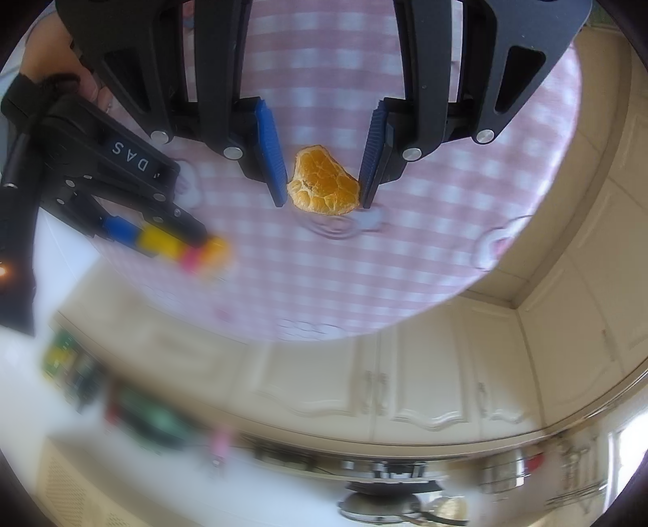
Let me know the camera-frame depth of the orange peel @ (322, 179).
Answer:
11.5 cm
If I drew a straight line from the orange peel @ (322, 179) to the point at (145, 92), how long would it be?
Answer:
8.7 cm
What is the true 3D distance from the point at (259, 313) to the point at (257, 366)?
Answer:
48.3 cm
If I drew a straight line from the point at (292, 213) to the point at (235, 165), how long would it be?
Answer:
5.3 cm
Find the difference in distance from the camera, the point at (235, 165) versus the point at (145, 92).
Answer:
10.8 cm
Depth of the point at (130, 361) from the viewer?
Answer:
54.8 cm
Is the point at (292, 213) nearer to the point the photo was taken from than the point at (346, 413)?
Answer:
Yes
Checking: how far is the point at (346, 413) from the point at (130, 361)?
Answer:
66.0 cm
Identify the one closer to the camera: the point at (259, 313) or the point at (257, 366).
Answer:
The point at (259, 313)
